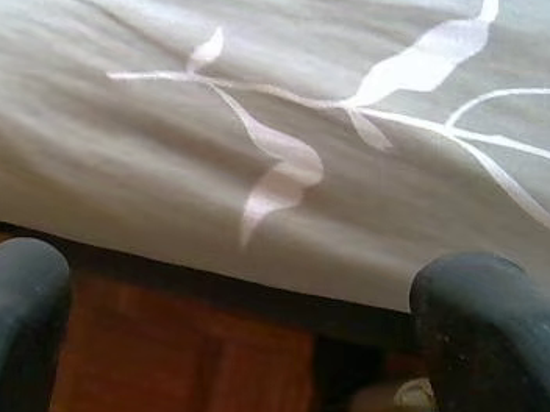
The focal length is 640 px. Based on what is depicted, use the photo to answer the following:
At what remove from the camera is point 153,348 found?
2.255 ft

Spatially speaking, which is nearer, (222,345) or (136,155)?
(136,155)

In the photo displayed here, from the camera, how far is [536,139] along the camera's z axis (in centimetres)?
22.1

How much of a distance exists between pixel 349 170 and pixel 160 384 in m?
0.532

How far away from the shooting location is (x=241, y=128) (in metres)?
0.226

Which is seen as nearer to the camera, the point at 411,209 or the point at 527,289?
the point at 527,289

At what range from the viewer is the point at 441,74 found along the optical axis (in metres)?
0.222

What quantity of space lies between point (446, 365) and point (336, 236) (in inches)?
5.47

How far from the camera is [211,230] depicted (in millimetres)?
238

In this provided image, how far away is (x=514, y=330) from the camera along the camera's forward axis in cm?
7.6

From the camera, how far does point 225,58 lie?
0.224 m

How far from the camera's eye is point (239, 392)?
68.8cm

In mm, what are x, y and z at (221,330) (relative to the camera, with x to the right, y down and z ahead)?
(-60, 137, 687)

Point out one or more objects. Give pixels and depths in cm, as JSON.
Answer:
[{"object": "wooden floor", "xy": [161, 401], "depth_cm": 68.8}]

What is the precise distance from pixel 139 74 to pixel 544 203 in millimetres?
146

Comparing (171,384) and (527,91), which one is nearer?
(527,91)

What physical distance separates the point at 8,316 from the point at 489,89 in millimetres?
189

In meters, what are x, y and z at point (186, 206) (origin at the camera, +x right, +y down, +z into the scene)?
(-0.033, 0.000, 0.234)
